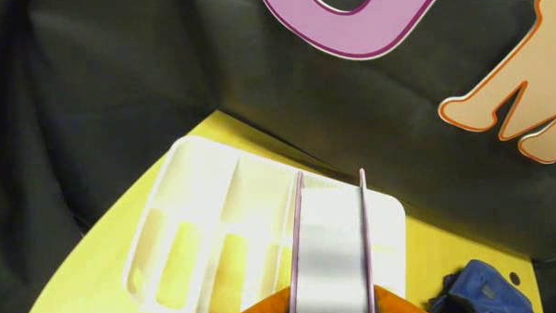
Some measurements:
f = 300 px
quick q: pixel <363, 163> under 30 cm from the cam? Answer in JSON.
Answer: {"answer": false}
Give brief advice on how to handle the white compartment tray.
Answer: Grip it by the rim and keep it level.
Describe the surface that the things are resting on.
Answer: They are resting on a yellow tabletop in front of a black sheet-like backdrop.
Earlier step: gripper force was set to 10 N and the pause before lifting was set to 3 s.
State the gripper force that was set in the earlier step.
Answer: The gripper force was set to 10 N.
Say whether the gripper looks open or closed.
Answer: The gripper looks open, with a gap between its two fingers.
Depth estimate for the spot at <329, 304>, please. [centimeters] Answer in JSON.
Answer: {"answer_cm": 10.2}
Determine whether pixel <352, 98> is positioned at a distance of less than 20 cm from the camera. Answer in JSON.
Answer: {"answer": false}
